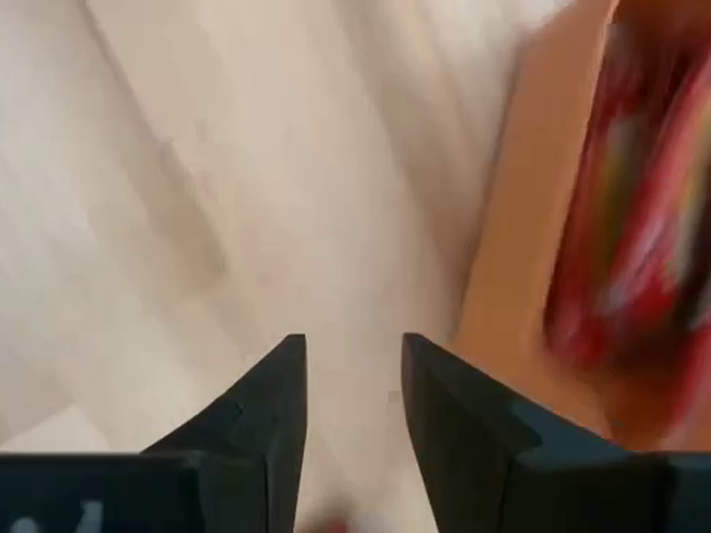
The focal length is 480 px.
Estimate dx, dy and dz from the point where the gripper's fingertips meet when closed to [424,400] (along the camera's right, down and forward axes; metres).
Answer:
(0.012, 0.005, -0.021)

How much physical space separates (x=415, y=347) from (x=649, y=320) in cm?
19.2

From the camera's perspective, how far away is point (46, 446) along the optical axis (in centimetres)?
20.6

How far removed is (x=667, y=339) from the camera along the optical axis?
24.3 centimetres

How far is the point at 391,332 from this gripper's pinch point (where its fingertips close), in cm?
16.4

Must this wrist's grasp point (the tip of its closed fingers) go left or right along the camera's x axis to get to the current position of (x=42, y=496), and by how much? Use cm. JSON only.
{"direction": "left", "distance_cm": 2.3}

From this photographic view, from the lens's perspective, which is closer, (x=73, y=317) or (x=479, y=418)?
(x=479, y=418)

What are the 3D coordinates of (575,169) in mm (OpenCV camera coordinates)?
(94, -42, 214)

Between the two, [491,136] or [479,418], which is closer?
[479,418]

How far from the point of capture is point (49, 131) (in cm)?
20.1

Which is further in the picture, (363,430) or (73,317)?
(363,430)

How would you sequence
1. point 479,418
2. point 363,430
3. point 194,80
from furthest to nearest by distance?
point 363,430 → point 194,80 → point 479,418

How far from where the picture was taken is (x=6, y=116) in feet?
0.64

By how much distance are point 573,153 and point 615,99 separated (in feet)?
0.22

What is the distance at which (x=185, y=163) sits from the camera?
8.83 inches

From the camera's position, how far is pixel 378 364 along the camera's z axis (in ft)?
0.89

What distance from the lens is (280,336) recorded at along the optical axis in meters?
0.25

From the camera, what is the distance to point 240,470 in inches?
2.00

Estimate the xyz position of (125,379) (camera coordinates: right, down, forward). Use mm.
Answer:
(-109, 54, 218)

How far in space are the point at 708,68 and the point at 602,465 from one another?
261mm

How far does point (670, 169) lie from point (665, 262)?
43mm

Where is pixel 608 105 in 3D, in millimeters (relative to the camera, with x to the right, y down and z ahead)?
(127, -81, 253)

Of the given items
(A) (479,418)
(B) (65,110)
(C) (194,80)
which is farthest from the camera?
(C) (194,80)

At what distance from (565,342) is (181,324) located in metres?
0.19

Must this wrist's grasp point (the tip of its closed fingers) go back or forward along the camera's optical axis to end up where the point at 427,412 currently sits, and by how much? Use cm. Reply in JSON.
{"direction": "back", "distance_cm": 2.1}

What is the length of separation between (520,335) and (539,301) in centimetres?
1.8

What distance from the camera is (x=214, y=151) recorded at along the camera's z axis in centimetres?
22.9
